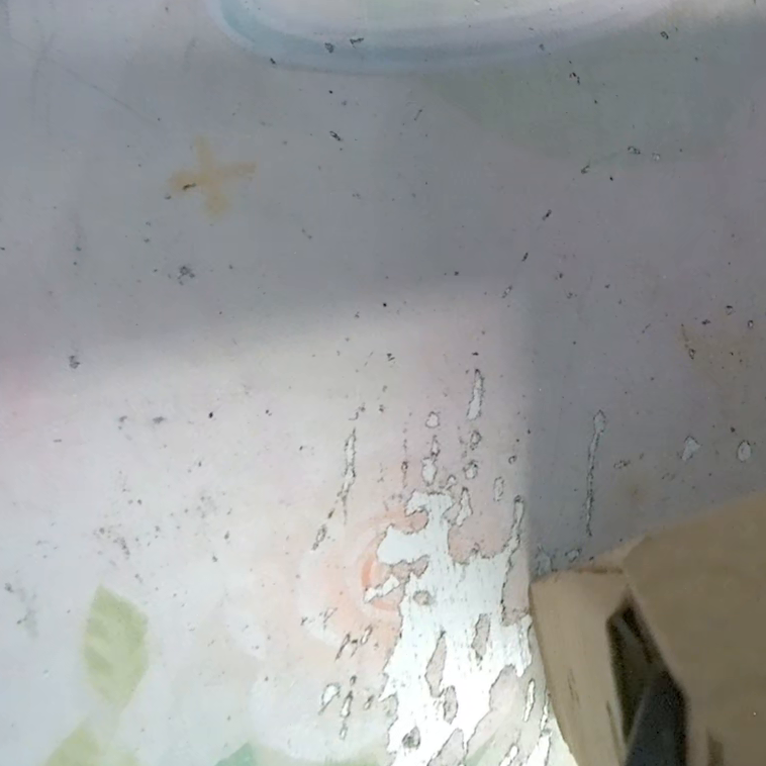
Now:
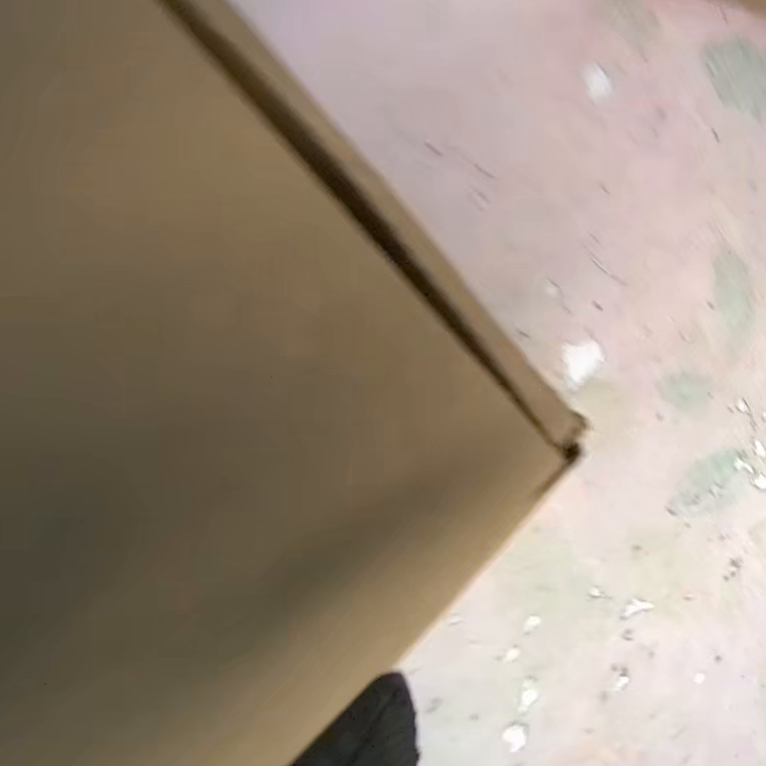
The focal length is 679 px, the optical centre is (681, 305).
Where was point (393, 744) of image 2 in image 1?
on the gripper
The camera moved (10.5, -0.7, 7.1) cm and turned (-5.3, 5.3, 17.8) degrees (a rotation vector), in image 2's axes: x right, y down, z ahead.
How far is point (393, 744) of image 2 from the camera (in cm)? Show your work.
Match in image 1: it moves with the camera, so can't triangulate
Estimated depth ~ 8.4 cm
